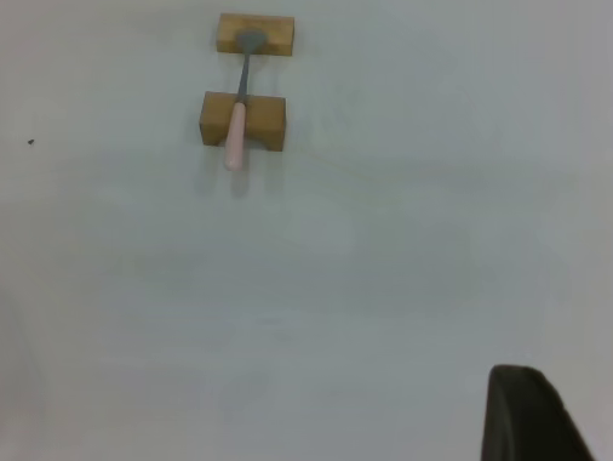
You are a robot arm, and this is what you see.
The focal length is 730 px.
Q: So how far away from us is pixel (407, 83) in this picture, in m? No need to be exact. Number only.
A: 0.58
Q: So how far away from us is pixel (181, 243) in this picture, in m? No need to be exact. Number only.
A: 0.51
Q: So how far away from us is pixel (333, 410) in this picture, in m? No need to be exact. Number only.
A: 0.46
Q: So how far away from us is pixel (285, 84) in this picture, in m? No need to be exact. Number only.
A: 0.58
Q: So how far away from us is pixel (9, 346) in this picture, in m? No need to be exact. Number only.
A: 0.47
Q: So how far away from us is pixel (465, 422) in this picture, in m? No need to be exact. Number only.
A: 0.46
